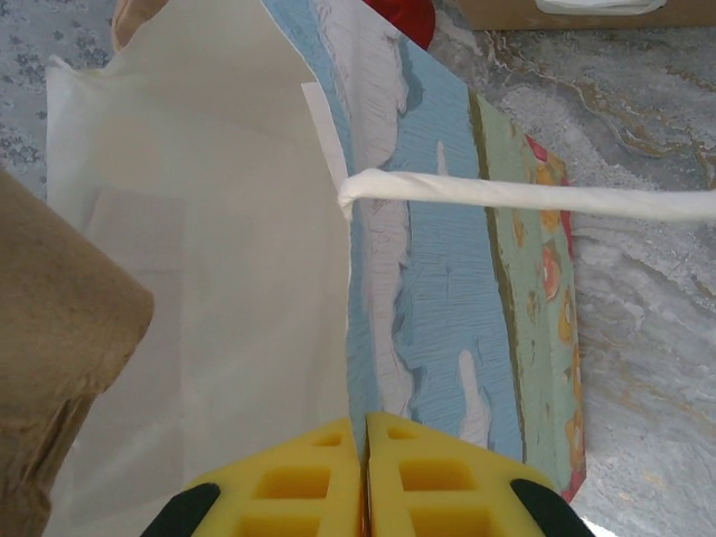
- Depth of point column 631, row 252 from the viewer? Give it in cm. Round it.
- Depth: 30 cm.
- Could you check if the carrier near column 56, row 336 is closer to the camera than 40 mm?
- No.
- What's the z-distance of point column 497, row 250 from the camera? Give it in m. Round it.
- Estimated at 0.17 m.
